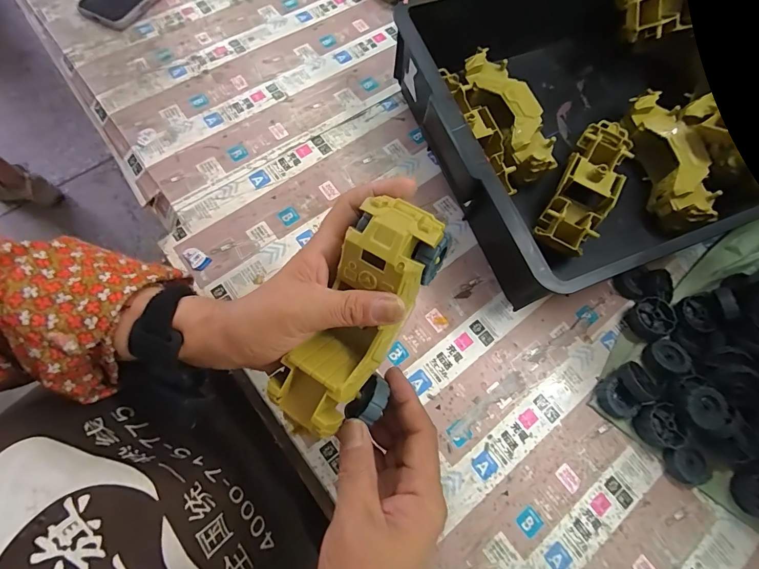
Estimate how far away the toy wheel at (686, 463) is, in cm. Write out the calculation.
Opposite edges: (664, 465), (708, 465)
True span ~ 4.2 cm
Span in the image = 708 - 664 = 44 px
Focal length ~ 380 px
Depth = focal length * true span / span in the image = 380 * 4.2 / 44 = 36.3 cm
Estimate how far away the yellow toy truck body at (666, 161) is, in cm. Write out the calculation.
Opposite edges: (649, 89), (694, 228)
True span ~ 16.9 cm
Span in the image = sqrt((694 - 649)**2 + (228 - 89)**2) = 146 px
Depth = focal length * true span / span in the image = 380 * 16.9 / 146 = 44.0 cm
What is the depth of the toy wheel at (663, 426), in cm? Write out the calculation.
Opposite edges: (647, 405), (674, 448)
True span ~ 4.9 cm
Span in the image = sqrt((674 - 647)**2 + (448 - 405)**2) = 51 px
Depth = focal length * true span / span in the image = 380 * 4.9 / 51 = 36.5 cm
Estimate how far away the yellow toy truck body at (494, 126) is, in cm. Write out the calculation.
Opposite edges: (468, 57), (540, 176)
True span ~ 16.1 cm
Span in the image = sqrt((540 - 468)**2 + (176 - 57)**2) = 139 px
Depth = focal length * true span / span in the image = 380 * 16.1 / 139 = 44.0 cm
